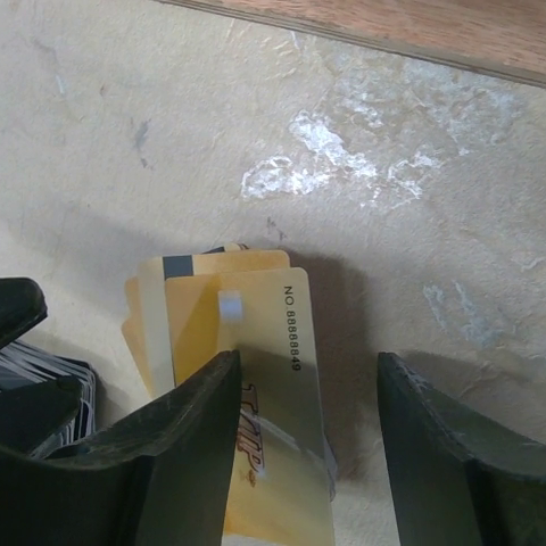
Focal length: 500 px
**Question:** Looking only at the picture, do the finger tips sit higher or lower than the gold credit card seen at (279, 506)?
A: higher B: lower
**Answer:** A

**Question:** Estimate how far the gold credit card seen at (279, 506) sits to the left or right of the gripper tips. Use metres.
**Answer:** 0.010 m to the left.

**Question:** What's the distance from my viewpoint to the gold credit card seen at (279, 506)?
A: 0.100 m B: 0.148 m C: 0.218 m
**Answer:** B

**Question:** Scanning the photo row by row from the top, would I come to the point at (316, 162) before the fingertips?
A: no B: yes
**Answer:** B

